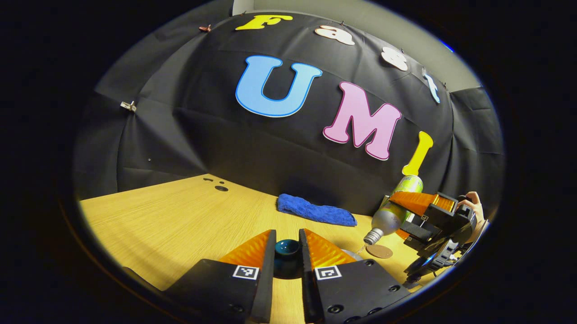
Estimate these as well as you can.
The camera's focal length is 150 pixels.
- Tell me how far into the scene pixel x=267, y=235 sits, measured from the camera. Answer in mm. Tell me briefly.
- Pixel x=267, y=235 sits about 125 millimeters away.
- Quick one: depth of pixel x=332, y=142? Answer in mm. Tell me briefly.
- 643 millimeters.
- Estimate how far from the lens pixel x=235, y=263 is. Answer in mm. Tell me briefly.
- About 70 millimeters.
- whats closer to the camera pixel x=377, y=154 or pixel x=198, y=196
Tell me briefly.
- Pretty sure it's pixel x=198, y=196.
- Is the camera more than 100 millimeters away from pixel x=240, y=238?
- Yes
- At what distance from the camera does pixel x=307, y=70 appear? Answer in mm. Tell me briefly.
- Maybe 554 millimeters.
